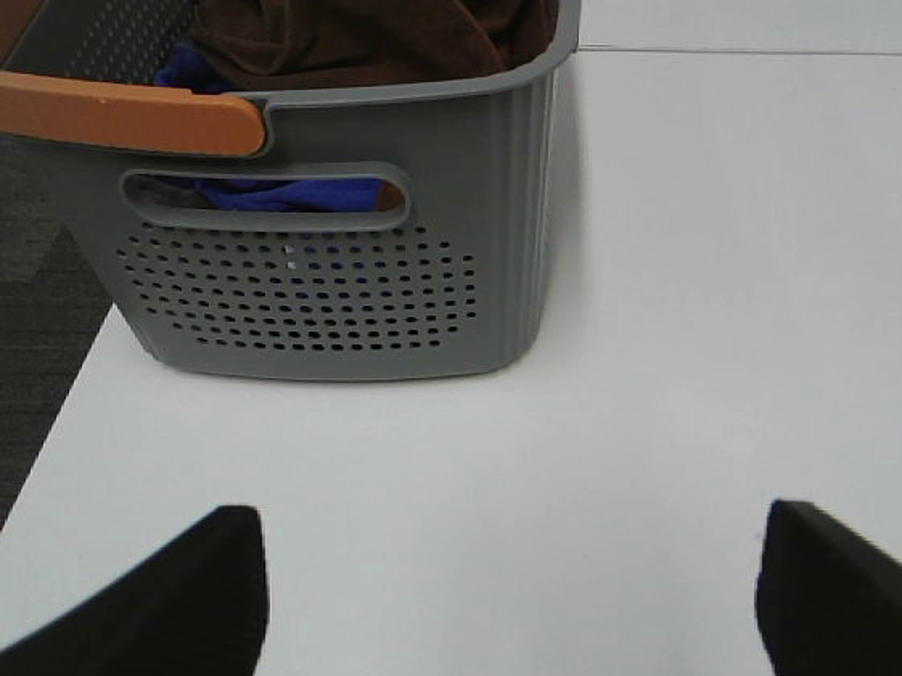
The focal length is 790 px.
If the gripper moves 170 millimetres in the direction it points, is it still short of the grey basket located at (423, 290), or not? Format: JSON
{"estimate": true}
Looking at the image, is the grey basket situated on the gripper's left or right? Format: JSON
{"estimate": "left"}
